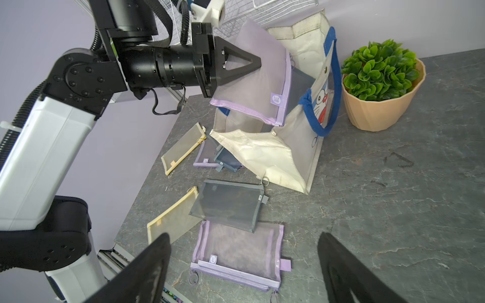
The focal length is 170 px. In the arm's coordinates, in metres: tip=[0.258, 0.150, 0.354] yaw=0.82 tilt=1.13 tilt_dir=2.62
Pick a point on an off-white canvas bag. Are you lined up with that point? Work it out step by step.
Off-white canvas bag: at (264, 154)
Where the gripper would land if lowered vertically: (319, 268)
Offset right in the image ≈ -0.053 m
Offset up in the image ≈ 0.194 m
Image right, in the arm's axes = (cos(yaw), sin(yaw)) = (cos(0.82), sin(0.82)) = (0.682, 0.731)
Image up, in the arm's axes = (-sin(yaw), cos(yaw)) = (-0.731, 0.682)
Move = offset right × image right + offset up × image up = -0.053 × (0.682, 0.731) + 0.194 × (-0.731, 0.682) = (-0.178, 0.094) m
New position = tip + move = (0.258, 0.150) + (-0.178, 0.094) = (0.080, 0.244) m
Length of the move = √((-0.178)² + 0.094²) = 0.201 m
Lined up (within 0.02 m)? 0.201 ≥ 0.02, so no
